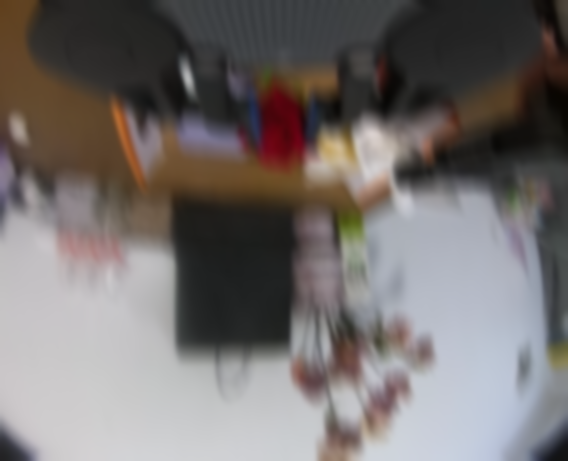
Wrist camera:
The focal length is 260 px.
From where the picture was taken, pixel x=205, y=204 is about 547 millimetres away.
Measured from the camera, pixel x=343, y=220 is 698 millimetres away.
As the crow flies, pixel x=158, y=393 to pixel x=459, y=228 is 1338 millimetres.
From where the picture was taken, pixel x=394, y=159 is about 205 millimetres away.
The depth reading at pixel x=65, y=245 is 447 millimetres.
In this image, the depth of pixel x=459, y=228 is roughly 1067 millimetres.
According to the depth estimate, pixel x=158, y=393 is 447 millimetres from the camera.
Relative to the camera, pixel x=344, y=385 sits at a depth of 614 millimetres.
